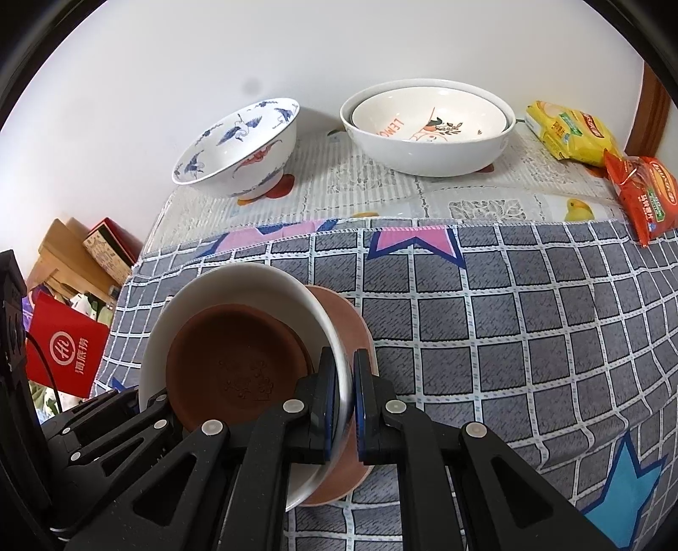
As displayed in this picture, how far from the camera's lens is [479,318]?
176 mm

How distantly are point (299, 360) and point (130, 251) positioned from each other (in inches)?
28.92

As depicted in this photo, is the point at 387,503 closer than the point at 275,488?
No

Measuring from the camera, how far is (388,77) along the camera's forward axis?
0.897ft

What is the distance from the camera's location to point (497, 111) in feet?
0.69

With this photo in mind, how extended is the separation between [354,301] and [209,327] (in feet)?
0.37

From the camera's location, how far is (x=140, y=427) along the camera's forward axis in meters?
0.08

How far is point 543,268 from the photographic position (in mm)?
176

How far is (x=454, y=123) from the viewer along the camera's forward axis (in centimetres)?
27.3

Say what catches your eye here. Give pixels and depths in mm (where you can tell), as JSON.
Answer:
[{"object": "blue crane-patterned bowl", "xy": [237, 152], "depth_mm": 331}, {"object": "pink plate", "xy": [351, 330]}, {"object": "red bag", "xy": [68, 352]}, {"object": "white plate", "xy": [237, 284], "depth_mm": 132}, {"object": "brown clay dish", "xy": [237, 364], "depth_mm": 125}]

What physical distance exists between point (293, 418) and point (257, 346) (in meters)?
0.06

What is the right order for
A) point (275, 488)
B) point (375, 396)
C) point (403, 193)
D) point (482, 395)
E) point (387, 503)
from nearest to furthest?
point (275, 488) → point (375, 396) → point (387, 503) → point (482, 395) → point (403, 193)

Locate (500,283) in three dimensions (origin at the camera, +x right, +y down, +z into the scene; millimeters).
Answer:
(124, -5, 183)

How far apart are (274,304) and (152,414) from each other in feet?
0.28

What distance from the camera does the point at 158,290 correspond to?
10.39 inches

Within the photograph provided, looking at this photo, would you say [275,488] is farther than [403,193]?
No

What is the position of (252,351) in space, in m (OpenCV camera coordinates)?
(-0.047, 0.032, 0.125)

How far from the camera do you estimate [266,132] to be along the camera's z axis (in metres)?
0.32
